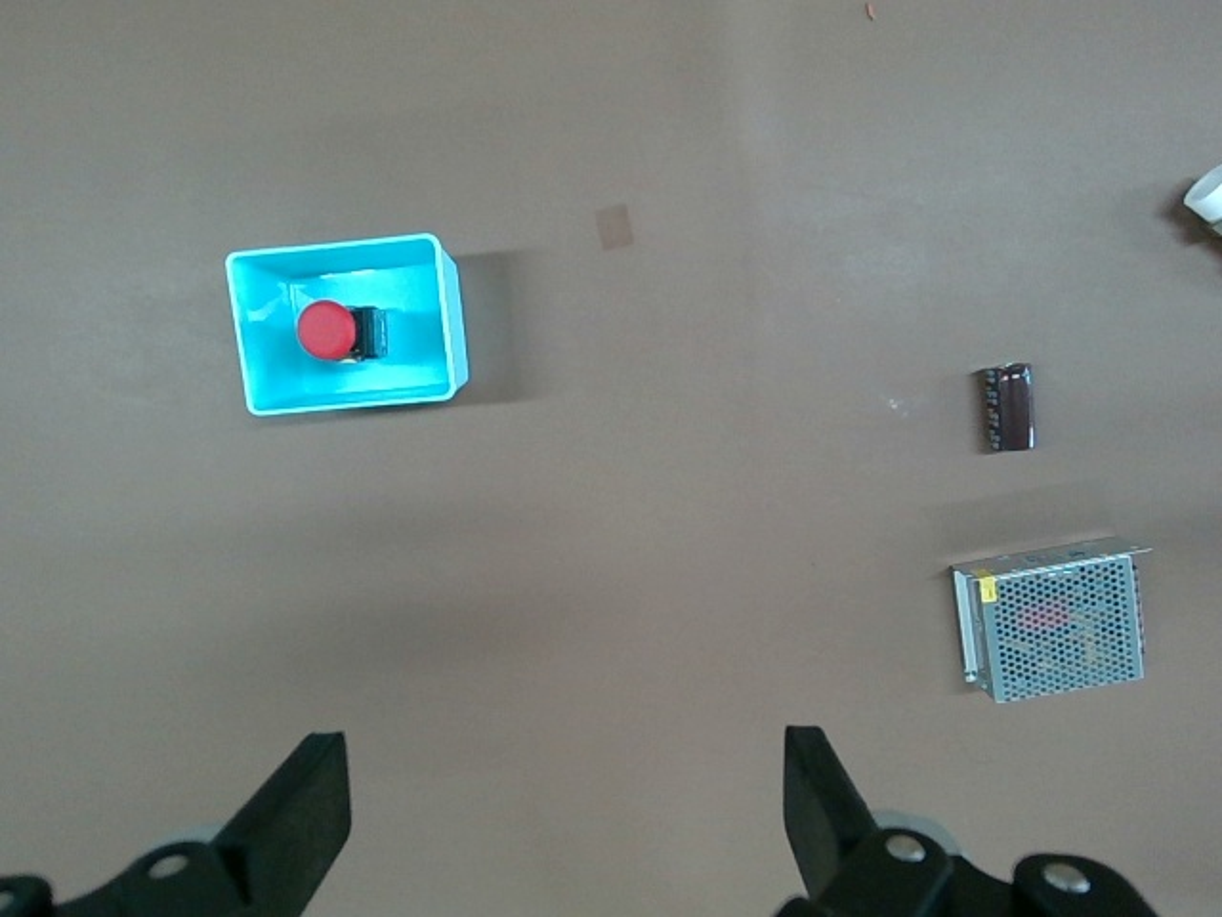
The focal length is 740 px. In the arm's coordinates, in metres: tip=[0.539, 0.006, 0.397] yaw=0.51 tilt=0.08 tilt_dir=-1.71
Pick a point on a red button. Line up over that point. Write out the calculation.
Red button: at (325, 323)
Going straight down, the gripper lands at: (630, 465)
Error right in the picture ≈ -0.193 m
Error up in the picture ≈ 0.108 m
Picture right, in the arm's axes = (cos(yaw), sin(yaw)) = (cos(0.51), sin(0.51)) = (0.873, 0.488)
Picture up, in the arm's axes = (-sin(yaw), cos(yaw)) = (-0.488, 0.873)
Move = error right * picture right + error up * picture up = -0.193 * (0.873, 0.488) + 0.108 * (-0.488, 0.873) = (-0.221, 0.000) m
Goal = tip + move = (0.539, 0.006) + (-0.221, 0.000) = (0.318, 0.006) m
Distance to move = sqrt((-0.221)^2 + 0.000^2) = 0.221 m
Lined up already (within 0.02 m)? 0.221 >= 0.02, so no
